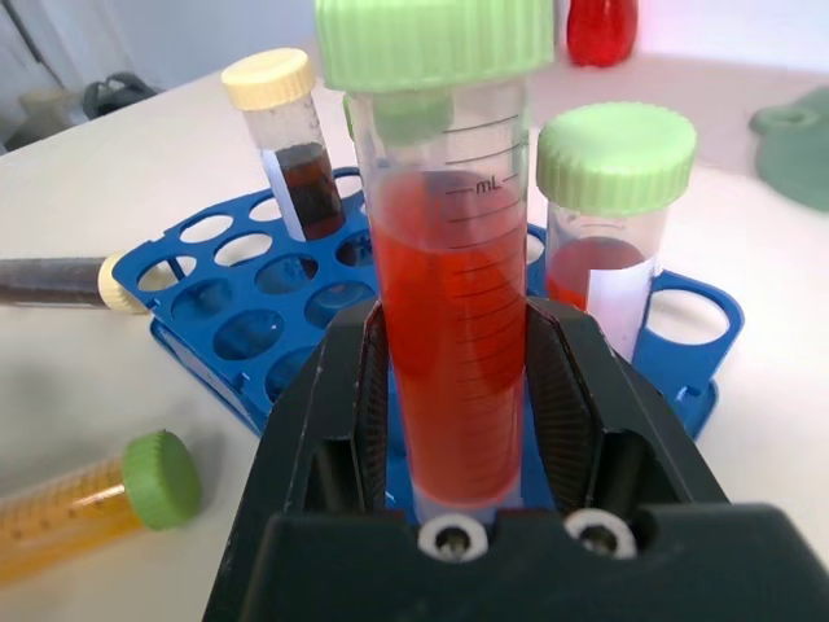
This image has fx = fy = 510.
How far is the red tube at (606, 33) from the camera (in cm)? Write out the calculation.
Physical size ≈ 5.9 cm
Opposite edges: (567, 33), (635, 33)
Size in the image = 635 − 567 = 68 px
Depth = focal length × physical size / size in the image = 510 × 5.9 / 68 = 44.2 cm
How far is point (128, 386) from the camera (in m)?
0.246
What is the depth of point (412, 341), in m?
0.097
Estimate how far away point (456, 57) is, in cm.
6.3
